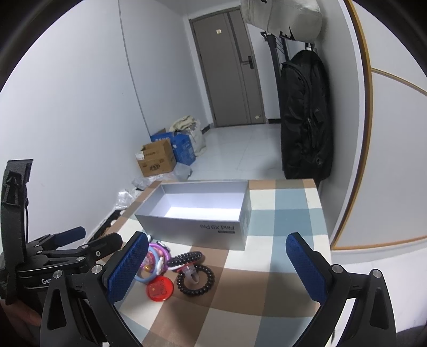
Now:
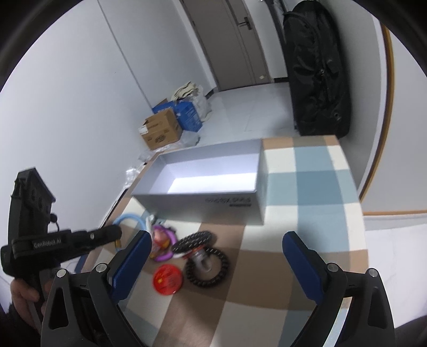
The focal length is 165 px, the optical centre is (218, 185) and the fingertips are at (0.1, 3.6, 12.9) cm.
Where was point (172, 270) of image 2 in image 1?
[165, 280]
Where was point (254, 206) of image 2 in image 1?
[237, 234]
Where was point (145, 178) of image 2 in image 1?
[147, 203]
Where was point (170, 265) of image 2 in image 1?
[163, 277]
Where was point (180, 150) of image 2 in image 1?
[178, 183]
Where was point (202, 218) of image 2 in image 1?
[193, 241]
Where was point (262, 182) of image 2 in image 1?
[245, 216]
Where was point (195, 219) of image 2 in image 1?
[187, 241]
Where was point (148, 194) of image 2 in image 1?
[148, 216]
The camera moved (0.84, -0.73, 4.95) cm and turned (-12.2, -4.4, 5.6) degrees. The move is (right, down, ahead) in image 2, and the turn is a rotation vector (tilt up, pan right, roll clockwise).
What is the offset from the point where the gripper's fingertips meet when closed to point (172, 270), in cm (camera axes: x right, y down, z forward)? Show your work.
Same point in image 1: (165, 280)
Lens distortion: too large to triangulate
Depth ≈ 17.7 cm
Right of the camera ≈ -5.6 cm
Down from the camera ≈ 10.3 cm
Offset = (right, down, depth) - fingertips = (-5.6, 10.3, 17.7) - (0.1, 3.6, 12.9) = (-5.7, 6.7, 4.8) cm
Between the fingers? no
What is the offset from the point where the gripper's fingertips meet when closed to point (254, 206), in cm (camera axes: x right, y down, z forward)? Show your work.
Same point in image 1: (237, 234)
Lens distortion: too large to triangulate
Depth ≈ 16.5 cm
Right of the camera = (x - centre x) × depth / focal length = (254 - 218) × 16.5 / 165 = 3.6 cm
Down from the camera = (y - centre y) × depth / focal length = (206 - 185) × 16.5 / 165 = 2.1 cm
Offset = (right, down, depth) - fingertips = (3.6, 2.1, 16.5) - (0.1, 3.6, 12.9) = (3.5, -1.5, 3.6) cm
Between the fingers? no
